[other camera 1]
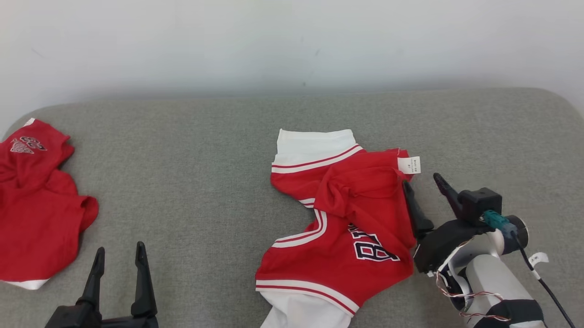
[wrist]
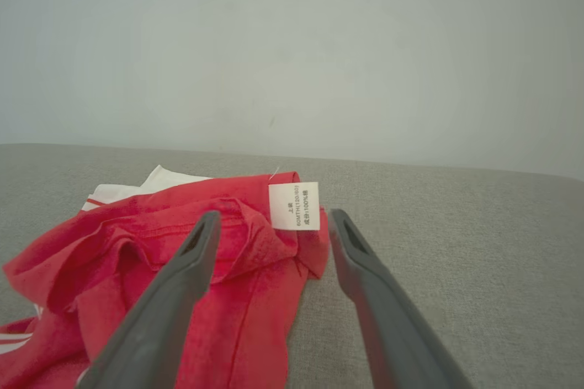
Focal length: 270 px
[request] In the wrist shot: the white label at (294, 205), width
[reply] 0.031 metres
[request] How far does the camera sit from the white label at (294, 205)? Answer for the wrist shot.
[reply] 0.159 metres
